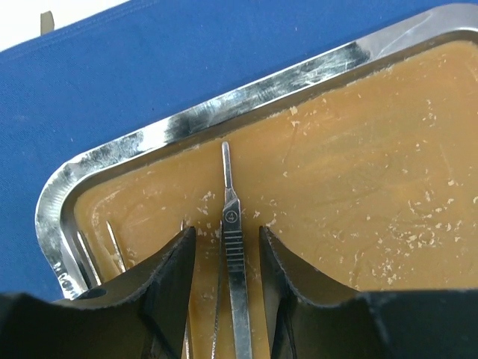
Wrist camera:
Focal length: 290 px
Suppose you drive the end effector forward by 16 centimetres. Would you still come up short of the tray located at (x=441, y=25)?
No
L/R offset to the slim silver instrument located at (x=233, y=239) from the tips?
Right by 0.3 centimetres
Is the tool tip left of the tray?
Yes
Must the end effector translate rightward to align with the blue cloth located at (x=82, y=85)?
No
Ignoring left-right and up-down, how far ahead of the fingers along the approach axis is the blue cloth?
5.7 centimetres
